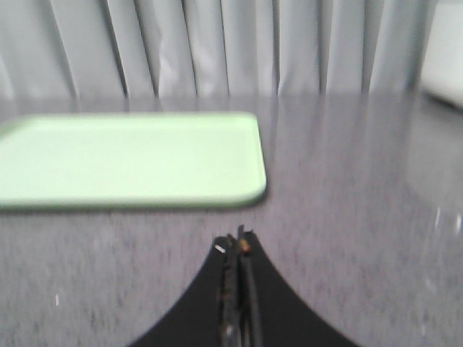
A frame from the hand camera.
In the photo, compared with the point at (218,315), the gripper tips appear higher.
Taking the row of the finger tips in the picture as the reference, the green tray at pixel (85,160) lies above it.
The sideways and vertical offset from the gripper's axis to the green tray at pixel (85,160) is 179 mm left and 76 mm down.
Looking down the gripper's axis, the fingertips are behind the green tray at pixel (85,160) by 308 mm.
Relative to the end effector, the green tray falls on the left.
